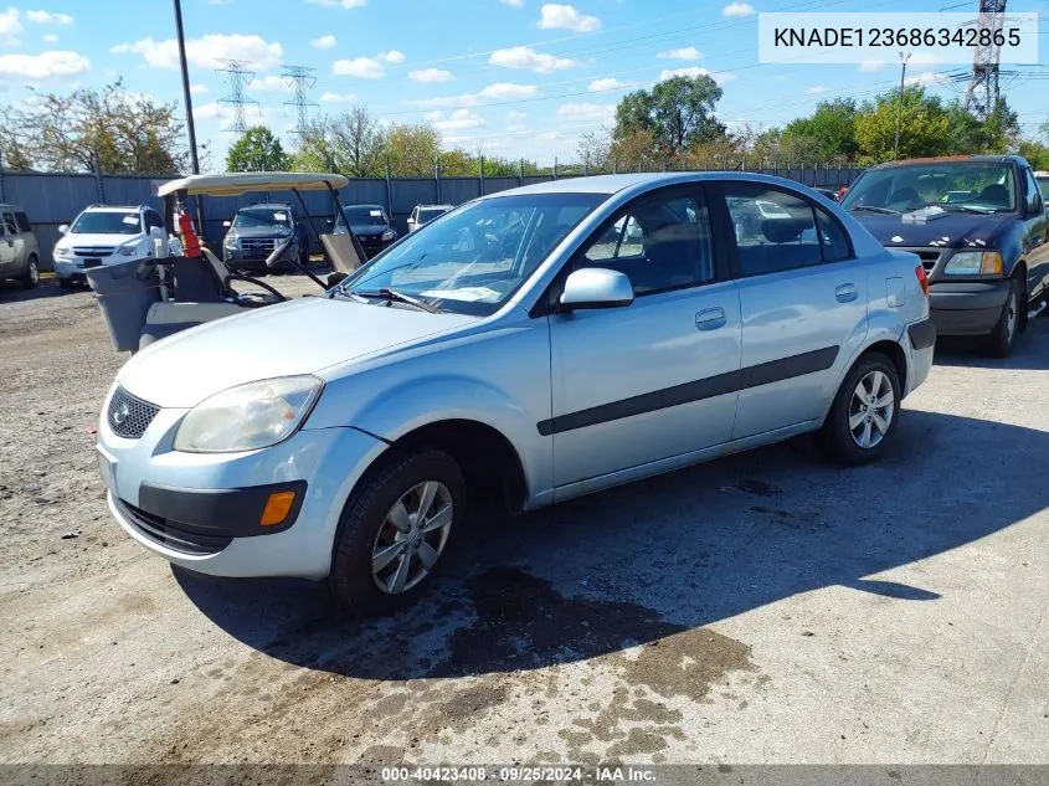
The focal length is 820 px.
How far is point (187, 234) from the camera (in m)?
6.07
